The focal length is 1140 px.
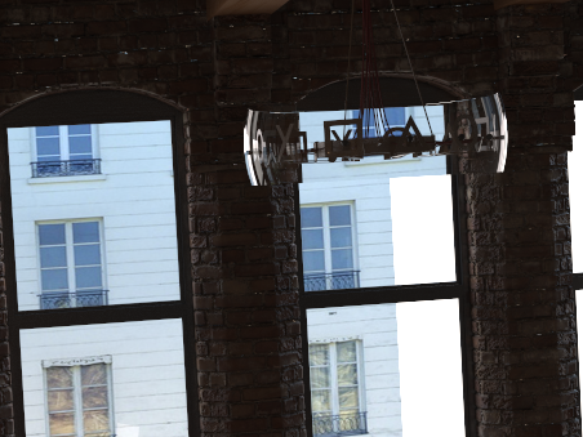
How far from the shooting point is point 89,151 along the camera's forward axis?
569 cm

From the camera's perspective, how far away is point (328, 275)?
597 cm

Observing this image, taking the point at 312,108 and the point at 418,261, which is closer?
the point at 312,108

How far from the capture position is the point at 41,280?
5652mm

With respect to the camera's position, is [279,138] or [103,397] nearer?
[279,138]

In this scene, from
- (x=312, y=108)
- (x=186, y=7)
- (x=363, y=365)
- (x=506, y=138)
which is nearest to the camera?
(x=312, y=108)

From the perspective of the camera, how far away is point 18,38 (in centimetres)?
537

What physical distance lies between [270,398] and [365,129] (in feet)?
9.10

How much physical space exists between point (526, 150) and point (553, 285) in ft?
2.34

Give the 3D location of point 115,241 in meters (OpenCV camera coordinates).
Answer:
(-0.89, 0.12, 5.73)

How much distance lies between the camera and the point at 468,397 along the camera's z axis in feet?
20.1

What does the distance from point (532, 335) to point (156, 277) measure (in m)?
1.95

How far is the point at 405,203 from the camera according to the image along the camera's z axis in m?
6.06

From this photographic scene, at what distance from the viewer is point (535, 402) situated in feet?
19.8

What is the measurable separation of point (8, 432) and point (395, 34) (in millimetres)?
2751

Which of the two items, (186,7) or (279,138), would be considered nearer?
(279,138)

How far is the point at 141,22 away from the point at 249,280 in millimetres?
1374

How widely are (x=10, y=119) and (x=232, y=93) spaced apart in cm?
111

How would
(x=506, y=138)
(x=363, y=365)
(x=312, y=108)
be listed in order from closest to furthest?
(x=312, y=108)
(x=506, y=138)
(x=363, y=365)

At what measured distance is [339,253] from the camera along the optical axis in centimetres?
598

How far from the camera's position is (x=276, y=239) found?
5726 mm

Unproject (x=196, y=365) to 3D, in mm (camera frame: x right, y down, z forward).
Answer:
(-482, 746, 5780)

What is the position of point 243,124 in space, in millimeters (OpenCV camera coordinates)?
(-240, -463, 5621)
